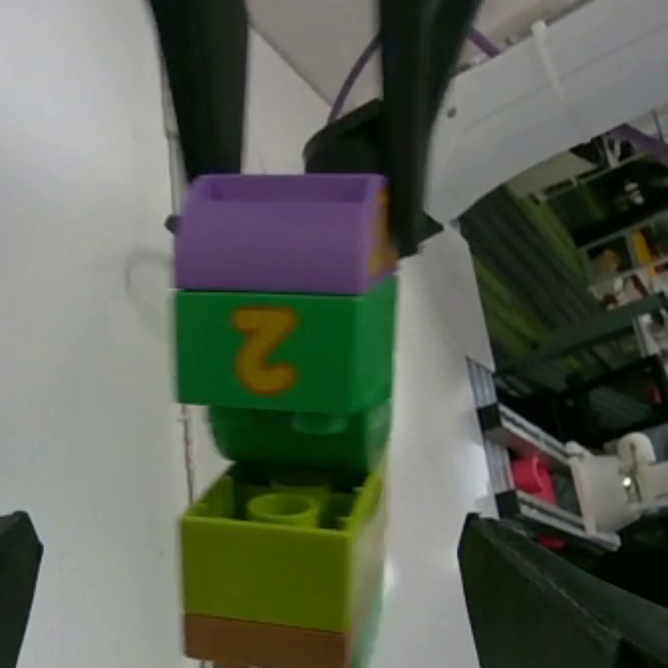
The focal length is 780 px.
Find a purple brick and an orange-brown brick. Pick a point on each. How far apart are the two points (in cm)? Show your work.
Purple brick: at (279, 235), depth ≈ 12.4 cm
Orange-brown brick: at (269, 647), depth ≈ 14.0 cm
Difference across the image ≈ 7.0 cm
Depth difference = 14.0 - 12.4 = 1.6 cm
Straight-line distance = sqrt(difference across the image^2 + depth difference^2) = sqrt(7.0^2 + 1.6^2) = 7.2 cm
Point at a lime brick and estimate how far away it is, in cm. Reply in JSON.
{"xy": [285, 547], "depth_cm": 13.3}
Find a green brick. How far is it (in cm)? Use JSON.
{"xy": [285, 348], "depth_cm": 12.7}
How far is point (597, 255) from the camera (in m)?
5.71
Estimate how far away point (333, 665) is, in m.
0.14
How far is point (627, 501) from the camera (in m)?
1.12
